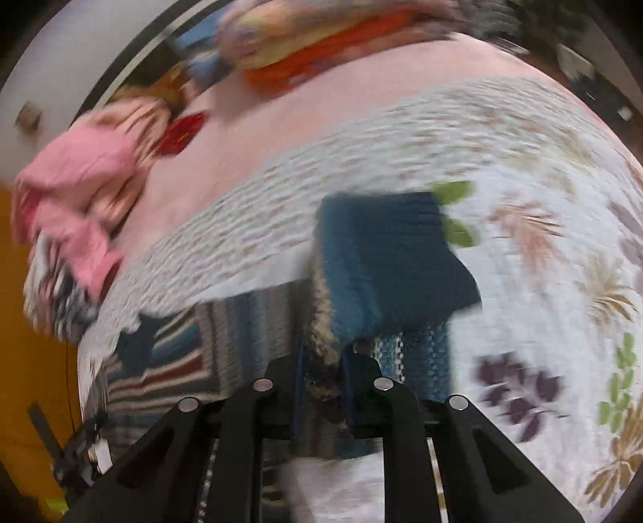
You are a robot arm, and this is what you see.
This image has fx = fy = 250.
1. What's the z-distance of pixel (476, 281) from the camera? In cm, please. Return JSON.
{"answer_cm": 17}
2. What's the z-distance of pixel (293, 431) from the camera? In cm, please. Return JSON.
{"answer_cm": 6}
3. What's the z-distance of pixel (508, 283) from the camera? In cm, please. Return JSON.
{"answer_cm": 15}
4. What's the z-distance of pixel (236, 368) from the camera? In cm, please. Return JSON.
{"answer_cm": 22}
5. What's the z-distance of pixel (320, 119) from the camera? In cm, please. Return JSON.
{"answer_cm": 32}
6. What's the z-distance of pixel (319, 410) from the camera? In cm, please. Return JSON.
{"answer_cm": 17}
